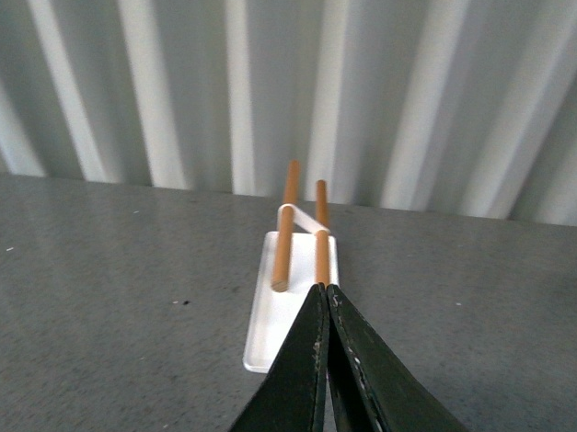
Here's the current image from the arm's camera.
* **distance from point (5, 330) to point (340, 260) (cm):** 42.9
* **greater camera distance (point (331, 332), point (255, 312)):** point (255, 312)
* **point (552, 301) distance from lens (cm):** 50.4
* **estimated depth of point (5, 330) (cm):** 41.0
* **point-to-point distance point (331, 332)–point (552, 301) (cm):** 56.0
